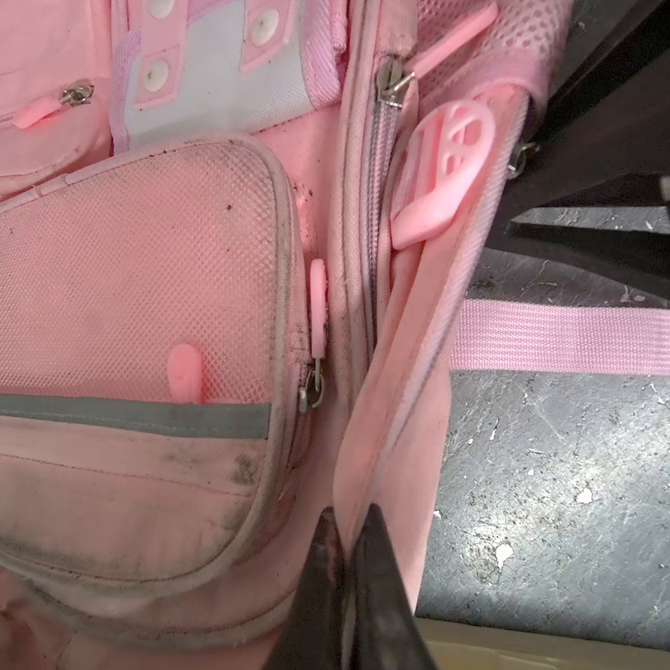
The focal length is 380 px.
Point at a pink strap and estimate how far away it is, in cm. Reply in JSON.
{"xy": [511, 336], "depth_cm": 16.9}
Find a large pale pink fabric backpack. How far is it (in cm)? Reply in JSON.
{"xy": [128, 159], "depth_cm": 14.6}
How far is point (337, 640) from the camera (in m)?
0.066
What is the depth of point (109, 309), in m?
0.145
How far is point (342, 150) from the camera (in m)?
0.109
